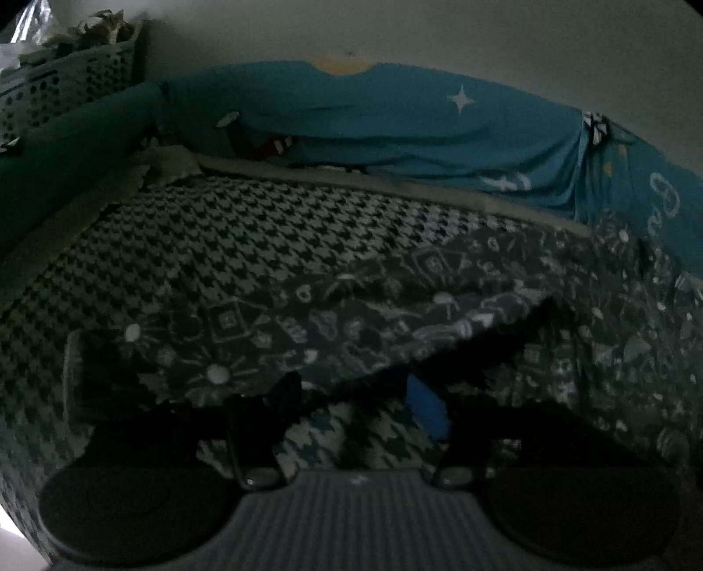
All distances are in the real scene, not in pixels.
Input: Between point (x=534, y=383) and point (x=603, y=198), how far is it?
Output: 13.8 inches
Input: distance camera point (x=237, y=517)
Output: 1.9 inches
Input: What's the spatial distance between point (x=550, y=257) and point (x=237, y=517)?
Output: 13.6 inches
